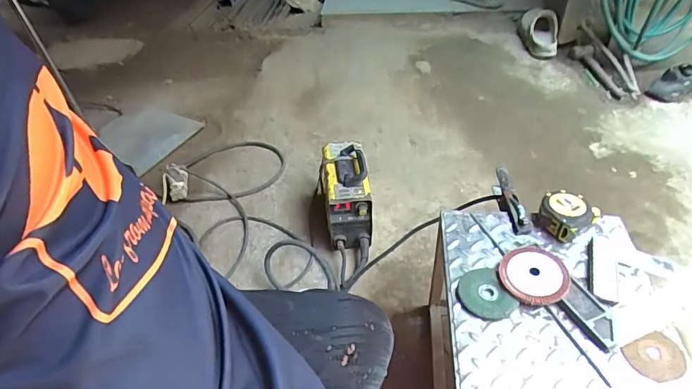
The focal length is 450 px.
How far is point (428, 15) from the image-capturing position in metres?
1.85

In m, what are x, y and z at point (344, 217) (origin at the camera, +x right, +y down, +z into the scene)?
(-0.004, 0.053, 1.036)

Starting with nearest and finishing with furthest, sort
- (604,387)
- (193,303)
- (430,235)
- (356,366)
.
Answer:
1. (193,303)
2. (356,366)
3. (604,387)
4. (430,235)

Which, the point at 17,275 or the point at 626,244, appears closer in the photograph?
the point at 17,275

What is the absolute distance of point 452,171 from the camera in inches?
53.72

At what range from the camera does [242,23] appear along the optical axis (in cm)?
185.7

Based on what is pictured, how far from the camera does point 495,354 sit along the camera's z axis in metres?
0.59

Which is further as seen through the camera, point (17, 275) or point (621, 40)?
point (621, 40)

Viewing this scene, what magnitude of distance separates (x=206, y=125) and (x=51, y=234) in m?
1.40

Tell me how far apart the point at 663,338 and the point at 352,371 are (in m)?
0.47

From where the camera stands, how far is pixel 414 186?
1299 millimetres

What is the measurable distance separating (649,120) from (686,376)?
118.9 cm

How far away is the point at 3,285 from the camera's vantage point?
13.4 cm

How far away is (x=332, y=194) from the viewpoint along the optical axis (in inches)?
40.25

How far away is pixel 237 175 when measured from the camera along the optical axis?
4.360ft

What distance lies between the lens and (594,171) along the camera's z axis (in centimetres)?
131.7

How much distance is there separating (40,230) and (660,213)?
1373mm

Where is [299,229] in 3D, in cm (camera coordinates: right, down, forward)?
(-12.0, 9.1, 116.3)

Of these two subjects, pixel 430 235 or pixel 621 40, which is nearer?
pixel 430 235

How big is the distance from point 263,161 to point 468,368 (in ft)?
3.00

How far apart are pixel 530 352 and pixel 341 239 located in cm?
54.9

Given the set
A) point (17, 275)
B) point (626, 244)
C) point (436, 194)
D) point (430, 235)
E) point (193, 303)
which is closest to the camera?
point (17, 275)

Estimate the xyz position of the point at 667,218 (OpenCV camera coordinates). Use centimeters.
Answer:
(82.0, 6.0, 113.7)
